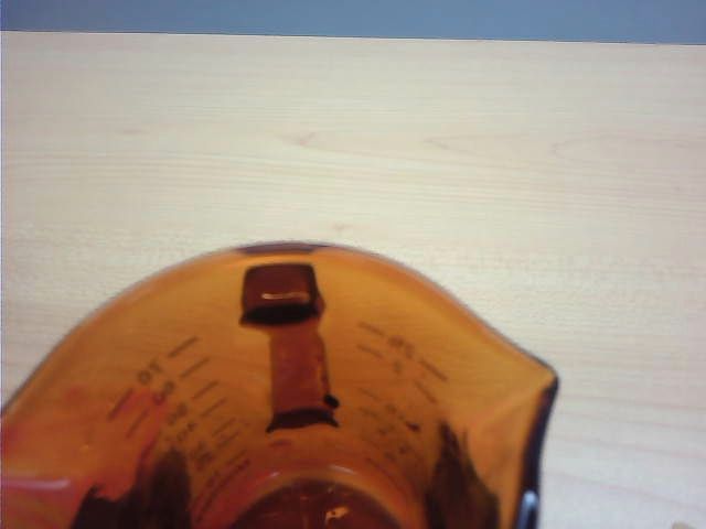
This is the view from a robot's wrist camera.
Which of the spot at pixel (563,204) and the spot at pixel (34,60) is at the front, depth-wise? The spot at pixel (563,204).
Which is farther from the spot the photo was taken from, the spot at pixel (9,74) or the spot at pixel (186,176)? The spot at pixel (9,74).
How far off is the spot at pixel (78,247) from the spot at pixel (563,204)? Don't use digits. Eight inches.
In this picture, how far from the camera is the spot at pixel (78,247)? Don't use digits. Eight inches.
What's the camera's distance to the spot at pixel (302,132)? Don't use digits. Eleven inches.
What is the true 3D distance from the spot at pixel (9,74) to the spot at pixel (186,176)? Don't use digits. Nine inches.
